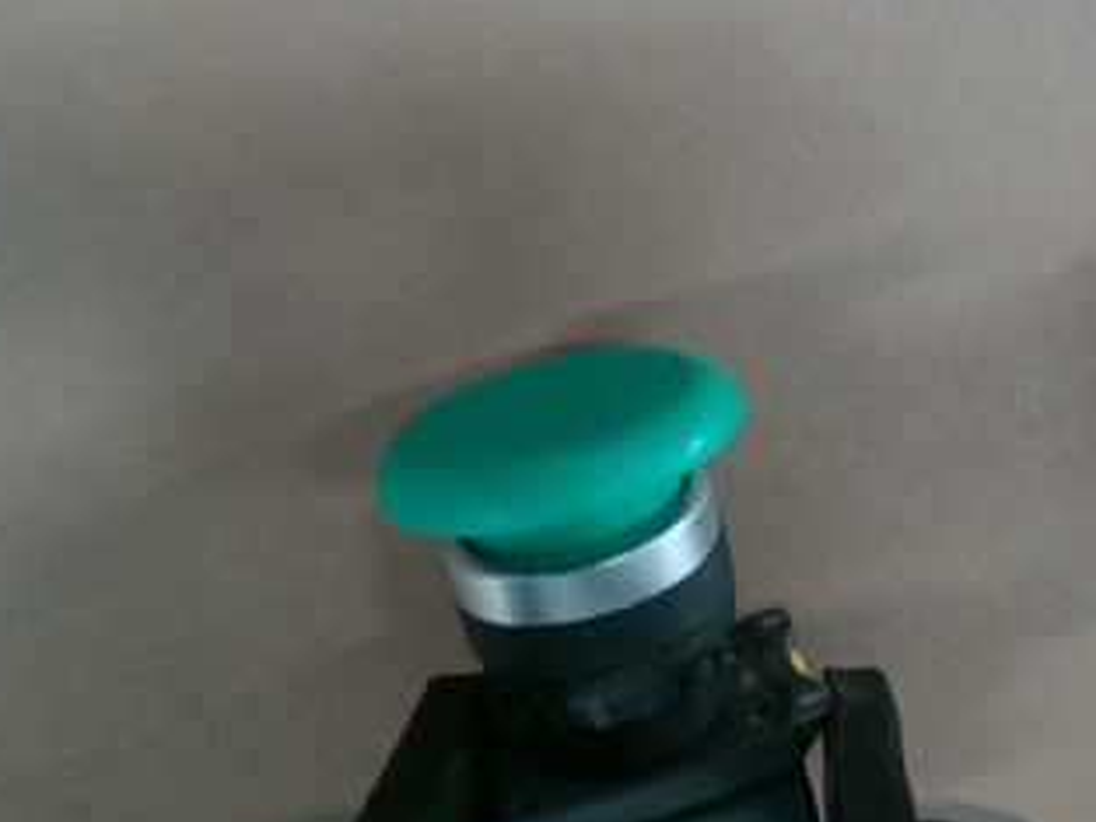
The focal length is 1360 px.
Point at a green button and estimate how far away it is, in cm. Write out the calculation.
Position in the image: (544, 463)
Edge pixels: (391, 518), (740, 402)
Apparent size = √((740 - 391)² + (518 - 402)²) = 368 px
Real size ≈ 3.7 cm
Distance from the camera = focal length × real size / apparent size = 1360 × 3.7 / 368 = 13.7 cm
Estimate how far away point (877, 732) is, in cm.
14.1
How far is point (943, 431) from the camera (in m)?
0.173
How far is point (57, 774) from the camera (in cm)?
17.0
